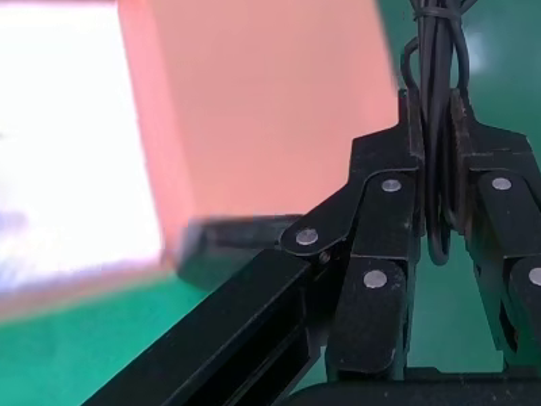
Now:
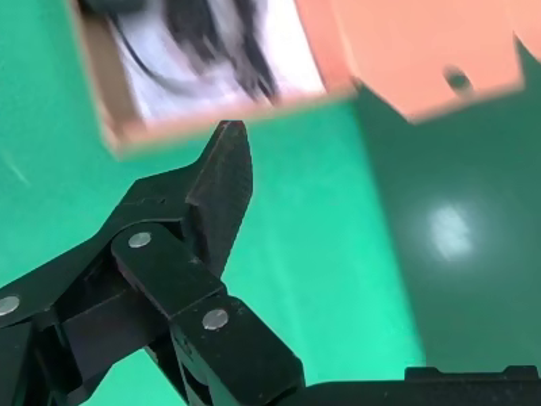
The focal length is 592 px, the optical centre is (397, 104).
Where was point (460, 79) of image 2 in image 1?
hidden
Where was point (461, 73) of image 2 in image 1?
hidden
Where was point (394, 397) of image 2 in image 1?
on the gripper
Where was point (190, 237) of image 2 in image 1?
on the gripper
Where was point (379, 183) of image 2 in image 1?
hidden
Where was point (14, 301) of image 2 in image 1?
on the gripper
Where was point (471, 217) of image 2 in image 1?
hidden
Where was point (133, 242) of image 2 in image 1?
on the gripper
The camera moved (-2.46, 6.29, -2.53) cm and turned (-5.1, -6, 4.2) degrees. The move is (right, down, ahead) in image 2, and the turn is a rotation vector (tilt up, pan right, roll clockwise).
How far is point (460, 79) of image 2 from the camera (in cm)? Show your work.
Match in image 1: hidden, so can't triangulate
Estimated depth ≈ 58.1 cm
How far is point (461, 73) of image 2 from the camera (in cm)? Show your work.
Match in image 1: hidden, so can't triangulate
Estimated depth ≈ 58.2 cm
